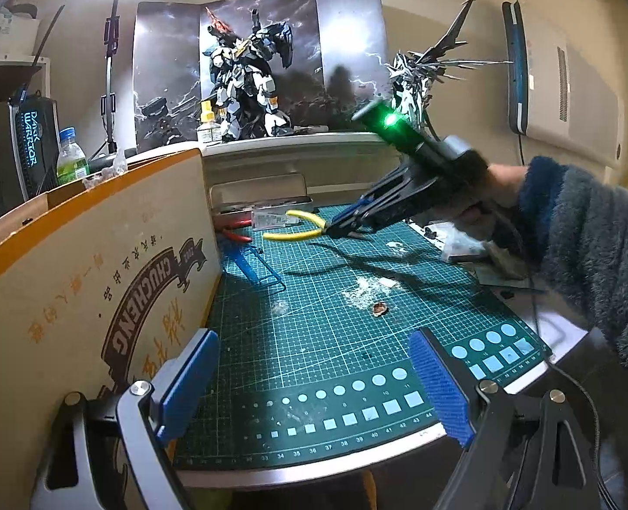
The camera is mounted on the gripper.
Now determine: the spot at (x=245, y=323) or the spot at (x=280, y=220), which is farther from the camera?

the spot at (x=280, y=220)

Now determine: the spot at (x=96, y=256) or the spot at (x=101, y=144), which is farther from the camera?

the spot at (x=101, y=144)

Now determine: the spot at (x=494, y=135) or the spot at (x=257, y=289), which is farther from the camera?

the spot at (x=494, y=135)

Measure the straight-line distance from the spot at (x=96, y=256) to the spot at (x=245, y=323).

approximately 16.1 cm

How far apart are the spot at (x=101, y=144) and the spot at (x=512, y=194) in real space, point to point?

approximately 71.4 cm

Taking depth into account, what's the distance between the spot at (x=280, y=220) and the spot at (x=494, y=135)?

approximately 75.7 cm

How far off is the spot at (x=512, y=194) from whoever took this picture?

approximately 20.8 cm

